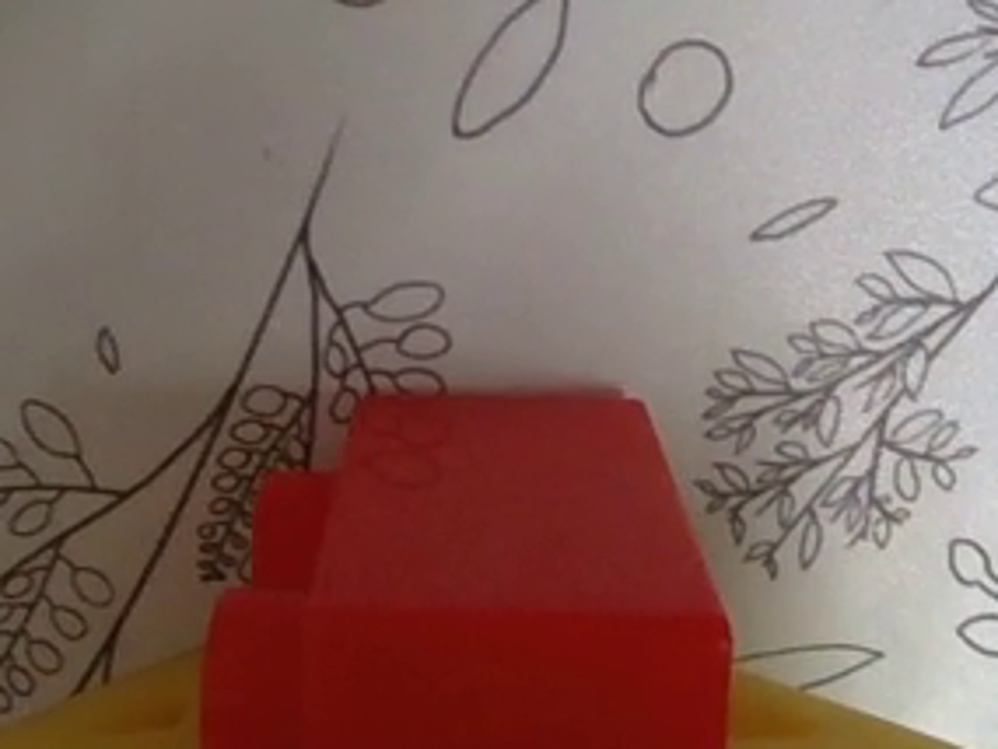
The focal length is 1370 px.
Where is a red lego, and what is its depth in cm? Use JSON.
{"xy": [484, 698], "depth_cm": 6.1}
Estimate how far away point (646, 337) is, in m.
0.091
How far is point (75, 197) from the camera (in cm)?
8.8
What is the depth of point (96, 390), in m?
0.091
